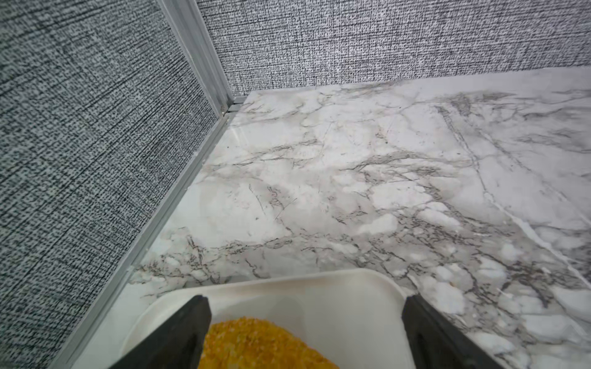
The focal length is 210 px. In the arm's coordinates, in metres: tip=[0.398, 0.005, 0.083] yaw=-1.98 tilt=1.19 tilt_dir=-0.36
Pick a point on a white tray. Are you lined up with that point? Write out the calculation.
White tray: at (339, 309)
Where the gripper would land, going straight down: (315, 332)
Offset right in the picture ≈ 0.019 m
Offset up in the picture ≈ 0.012 m
Picture right, in the arm's axes = (cos(yaw), sin(yaw)) = (cos(-1.98), sin(-1.98)) = (-0.398, -0.917)
Picture up, in the arm's axes = (-sin(yaw), cos(yaw)) = (0.917, -0.398)
Move = offset right × picture right + offset up × picture up = 0.019 × (-0.398, -0.917) + 0.012 × (0.917, -0.398) = (0.003, -0.022) m
Goal = tip + move = (0.398, 0.005) + (0.003, -0.022) = (0.401, -0.017) m
Length of the move = √(0.003² + (-0.022)²) = 0.022 m
Lined up (within 0.02 m)? 0.022 ≥ 0.02, so no
